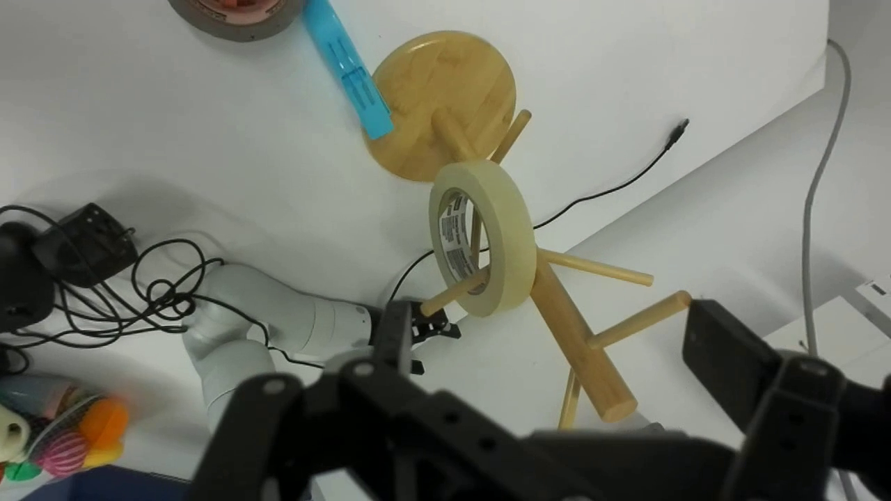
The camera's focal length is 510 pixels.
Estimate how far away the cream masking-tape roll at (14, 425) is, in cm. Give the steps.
True size ≈ 5.2 cm
Edge pixels: (15, 412), (15, 458)
Size in pixels = 458 - 412 = 46 px
Distance from the camera = focal length * true size / size in pixels = 510 * 5.2 / 46 = 57.7 cm
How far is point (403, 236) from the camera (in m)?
0.637
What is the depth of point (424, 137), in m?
0.524
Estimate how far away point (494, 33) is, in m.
0.490
